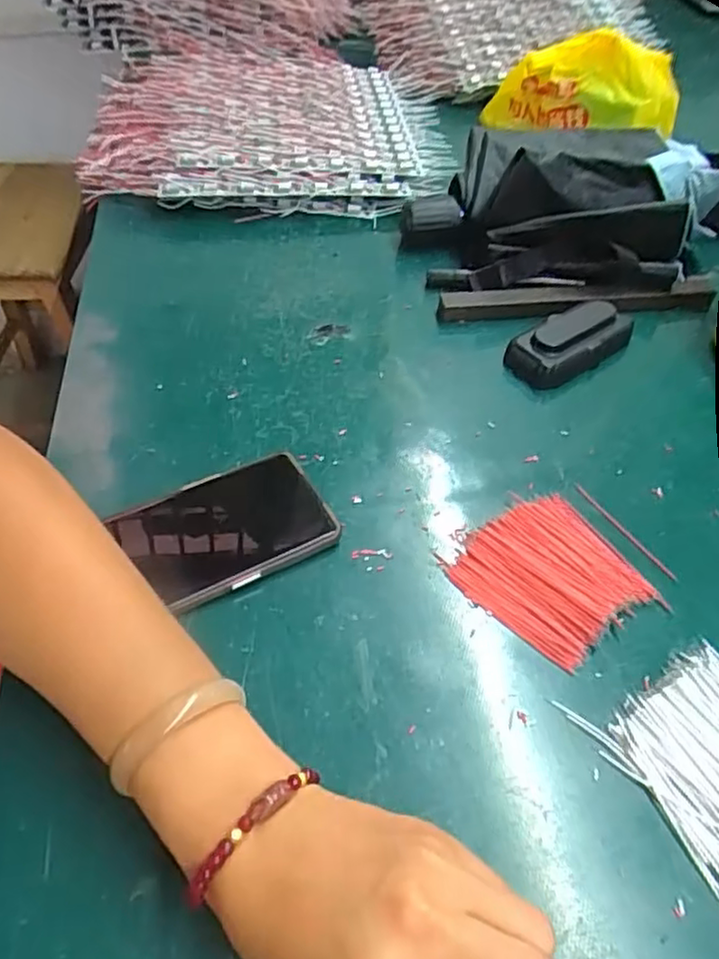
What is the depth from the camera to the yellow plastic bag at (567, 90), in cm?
70.5
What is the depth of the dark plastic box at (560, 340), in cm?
50.6
